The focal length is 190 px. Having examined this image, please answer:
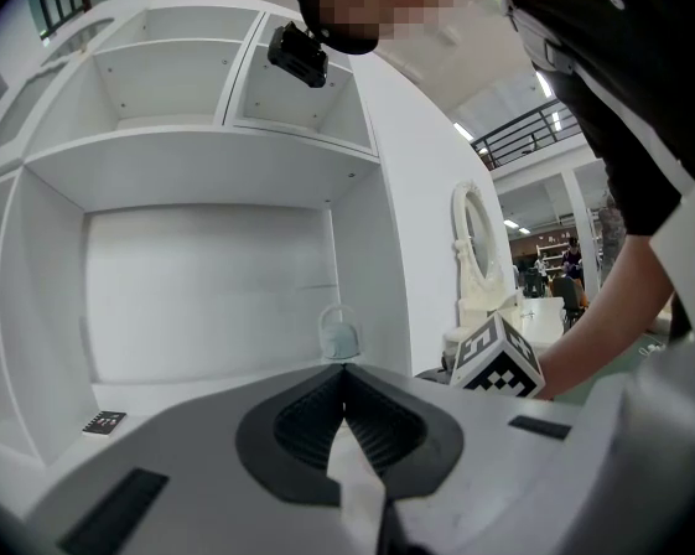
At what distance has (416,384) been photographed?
0.254 ft

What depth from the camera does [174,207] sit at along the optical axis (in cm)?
34.4

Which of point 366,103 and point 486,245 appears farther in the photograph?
point 486,245

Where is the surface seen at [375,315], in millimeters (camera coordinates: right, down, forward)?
(62, 82, 399)

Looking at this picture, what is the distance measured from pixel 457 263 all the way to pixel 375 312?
762 millimetres

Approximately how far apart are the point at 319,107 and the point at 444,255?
806mm

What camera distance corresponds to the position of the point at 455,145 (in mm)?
1219

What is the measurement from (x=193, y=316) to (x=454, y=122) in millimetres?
5406

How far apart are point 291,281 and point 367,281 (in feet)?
0.68

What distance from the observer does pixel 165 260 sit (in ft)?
1.09

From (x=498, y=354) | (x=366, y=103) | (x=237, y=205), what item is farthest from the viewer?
(x=237, y=205)

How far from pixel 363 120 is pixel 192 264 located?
0.52 meters

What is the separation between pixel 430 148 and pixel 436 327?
3.390 ft

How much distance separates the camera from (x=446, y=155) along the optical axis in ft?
3.51

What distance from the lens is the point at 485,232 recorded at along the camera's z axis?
3.936 feet

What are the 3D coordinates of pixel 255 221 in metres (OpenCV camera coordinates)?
(-0.242, -0.150, 0.451)

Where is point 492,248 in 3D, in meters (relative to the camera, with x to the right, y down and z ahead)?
(1.054, -0.207, 1.170)

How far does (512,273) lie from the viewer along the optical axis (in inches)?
58.56

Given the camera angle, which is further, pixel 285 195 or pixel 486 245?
pixel 486 245

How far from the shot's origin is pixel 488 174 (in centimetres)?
161.5

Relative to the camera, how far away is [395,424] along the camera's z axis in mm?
63

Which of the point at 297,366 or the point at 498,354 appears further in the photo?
the point at 297,366

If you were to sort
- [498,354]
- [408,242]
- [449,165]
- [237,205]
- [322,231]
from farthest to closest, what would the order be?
[449,165] → [408,242] → [322,231] → [237,205] → [498,354]
